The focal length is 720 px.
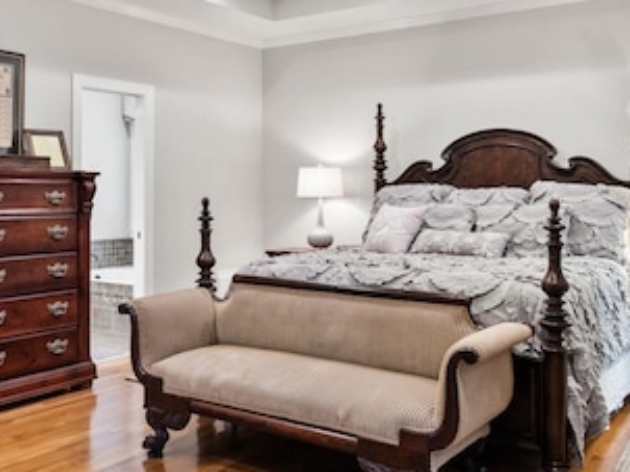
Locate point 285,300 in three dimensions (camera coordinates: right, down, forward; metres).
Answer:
(-0.14, 0.31, 3.53)

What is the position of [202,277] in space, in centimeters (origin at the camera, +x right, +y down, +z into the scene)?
(-62, 22, 396)

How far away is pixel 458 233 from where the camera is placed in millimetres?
4627

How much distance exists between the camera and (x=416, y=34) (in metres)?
5.71

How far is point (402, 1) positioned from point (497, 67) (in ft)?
2.94

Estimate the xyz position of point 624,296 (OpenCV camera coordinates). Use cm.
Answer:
(171, 33, 402)

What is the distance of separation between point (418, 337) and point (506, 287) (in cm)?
45

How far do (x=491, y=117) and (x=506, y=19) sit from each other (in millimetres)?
730

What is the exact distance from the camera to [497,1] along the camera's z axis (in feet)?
16.8

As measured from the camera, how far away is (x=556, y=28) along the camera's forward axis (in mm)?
5084

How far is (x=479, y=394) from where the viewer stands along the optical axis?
279 cm

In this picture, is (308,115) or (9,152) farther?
(308,115)

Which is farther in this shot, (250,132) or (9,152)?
(250,132)

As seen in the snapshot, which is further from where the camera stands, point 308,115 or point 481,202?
point 308,115

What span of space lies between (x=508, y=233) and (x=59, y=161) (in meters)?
2.95

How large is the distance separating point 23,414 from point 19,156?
4.86 ft

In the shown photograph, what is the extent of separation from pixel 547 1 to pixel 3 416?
4.42 meters

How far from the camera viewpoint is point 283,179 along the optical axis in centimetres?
654

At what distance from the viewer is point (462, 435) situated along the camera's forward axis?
2.72 metres

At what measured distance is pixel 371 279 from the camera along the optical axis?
3361 millimetres

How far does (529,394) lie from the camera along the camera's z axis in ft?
10.4

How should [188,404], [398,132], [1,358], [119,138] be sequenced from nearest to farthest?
[188,404] → [1,358] → [398,132] → [119,138]

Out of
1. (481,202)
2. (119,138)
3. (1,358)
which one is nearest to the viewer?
(1,358)
